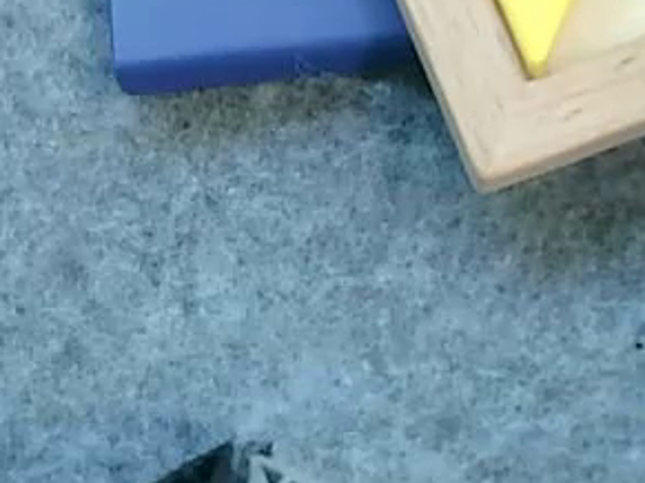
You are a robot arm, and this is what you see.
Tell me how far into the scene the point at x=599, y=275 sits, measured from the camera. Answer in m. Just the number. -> 0.128
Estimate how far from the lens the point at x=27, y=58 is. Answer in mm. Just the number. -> 146
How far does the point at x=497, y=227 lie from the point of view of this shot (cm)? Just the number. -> 13.1
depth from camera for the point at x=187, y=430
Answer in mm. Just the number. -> 134
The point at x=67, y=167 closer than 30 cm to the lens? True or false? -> true
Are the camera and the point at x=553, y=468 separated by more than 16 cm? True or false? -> false
